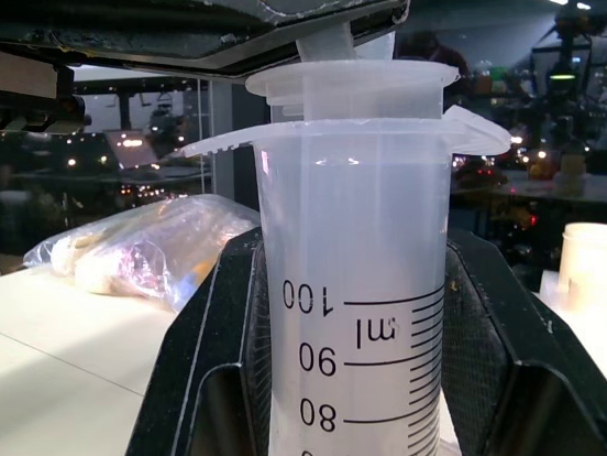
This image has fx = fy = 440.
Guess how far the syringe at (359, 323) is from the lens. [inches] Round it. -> 3 inches
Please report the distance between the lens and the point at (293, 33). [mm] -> 65 millimetres
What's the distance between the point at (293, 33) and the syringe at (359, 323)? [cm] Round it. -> 5 centimetres
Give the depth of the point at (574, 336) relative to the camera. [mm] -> 63 millimetres
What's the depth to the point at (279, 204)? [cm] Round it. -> 7 centimetres
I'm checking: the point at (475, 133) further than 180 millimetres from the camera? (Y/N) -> N
